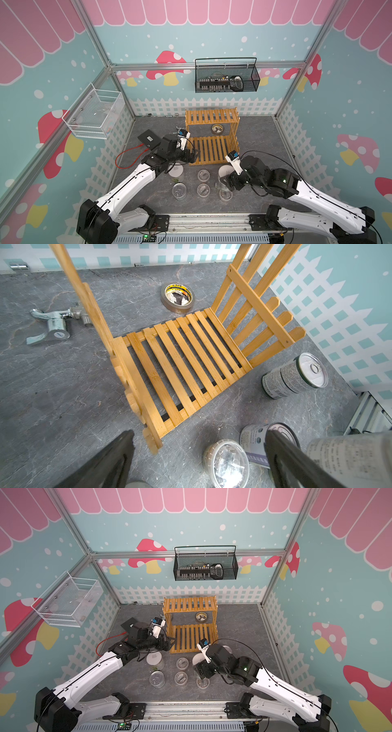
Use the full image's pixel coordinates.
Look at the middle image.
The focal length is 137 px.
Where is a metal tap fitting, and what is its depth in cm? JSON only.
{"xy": [53, 324], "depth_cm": 25.4}
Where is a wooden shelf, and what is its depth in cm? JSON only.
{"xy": [192, 361], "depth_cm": 32.4}
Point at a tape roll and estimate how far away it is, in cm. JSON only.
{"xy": [178, 297], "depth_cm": 41.0}
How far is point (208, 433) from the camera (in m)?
0.286
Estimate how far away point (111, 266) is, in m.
0.420
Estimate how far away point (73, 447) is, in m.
0.217
